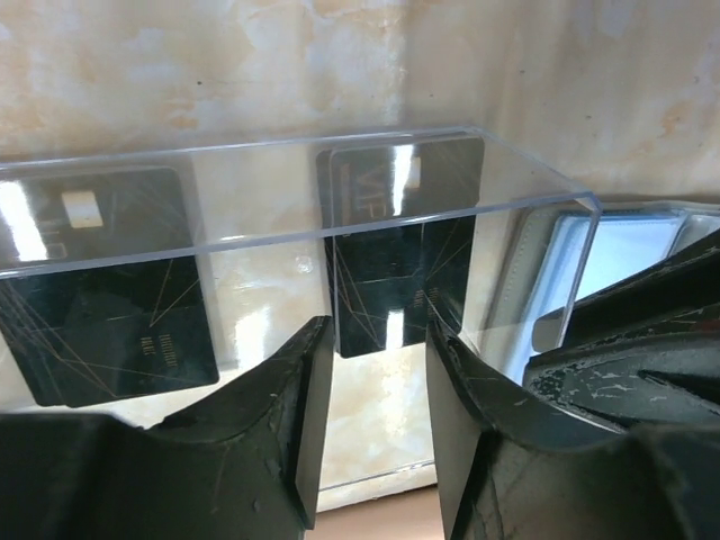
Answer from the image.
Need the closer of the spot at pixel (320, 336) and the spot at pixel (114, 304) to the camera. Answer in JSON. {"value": "spot at pixel (320, 336)"}
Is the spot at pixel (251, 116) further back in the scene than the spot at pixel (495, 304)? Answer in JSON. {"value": false}
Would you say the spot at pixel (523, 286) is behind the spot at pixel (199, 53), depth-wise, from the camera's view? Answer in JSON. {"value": true}
